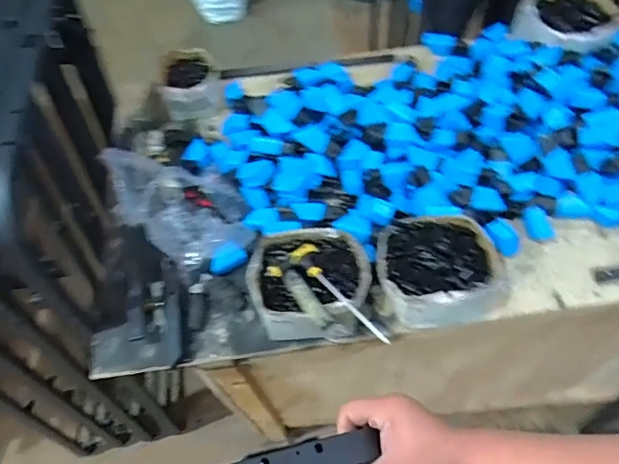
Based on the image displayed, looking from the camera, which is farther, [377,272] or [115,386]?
[115,386]

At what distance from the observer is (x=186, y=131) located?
973 millimetres

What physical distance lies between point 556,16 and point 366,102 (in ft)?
1.72

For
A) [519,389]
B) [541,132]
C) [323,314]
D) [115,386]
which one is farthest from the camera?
[115,386]

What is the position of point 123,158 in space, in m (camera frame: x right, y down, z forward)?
(-0.304, -0.121, 0.823)

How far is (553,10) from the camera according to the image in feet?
3.57

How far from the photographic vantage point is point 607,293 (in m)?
0.75

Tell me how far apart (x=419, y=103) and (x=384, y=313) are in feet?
1.21

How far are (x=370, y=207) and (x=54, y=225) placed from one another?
87.9cm

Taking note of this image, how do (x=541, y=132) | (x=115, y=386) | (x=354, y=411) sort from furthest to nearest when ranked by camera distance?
(x=115, y=386) > (x=541, y=132) > (x=354, y=411)

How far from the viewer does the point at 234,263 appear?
31.62 inches

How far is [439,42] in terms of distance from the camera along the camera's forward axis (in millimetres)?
1084

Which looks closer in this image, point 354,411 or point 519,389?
point 354,411

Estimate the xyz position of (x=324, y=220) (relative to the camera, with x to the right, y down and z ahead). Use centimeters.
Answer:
(2.5, -2.0, 83.4)

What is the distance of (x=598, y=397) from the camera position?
1.26 metres

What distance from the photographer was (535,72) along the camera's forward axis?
0.91 meters

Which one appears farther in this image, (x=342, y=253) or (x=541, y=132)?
(x=541, y=132)

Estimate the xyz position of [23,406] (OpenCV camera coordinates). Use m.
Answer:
(-0.571, 0.348, 1.004)

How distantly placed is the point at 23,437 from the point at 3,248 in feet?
3.45

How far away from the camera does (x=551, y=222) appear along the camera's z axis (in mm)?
823

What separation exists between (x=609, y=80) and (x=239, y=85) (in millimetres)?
703

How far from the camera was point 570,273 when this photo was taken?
78.2cm

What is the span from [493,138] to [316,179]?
0.31 meters
